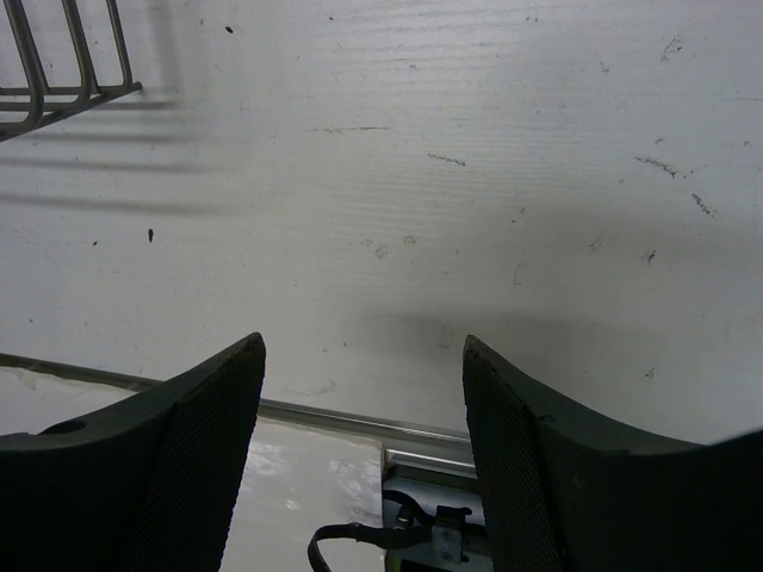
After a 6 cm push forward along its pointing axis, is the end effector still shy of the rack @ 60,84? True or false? true
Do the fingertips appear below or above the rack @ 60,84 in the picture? below
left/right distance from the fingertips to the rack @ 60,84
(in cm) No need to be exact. 16 cm to the left
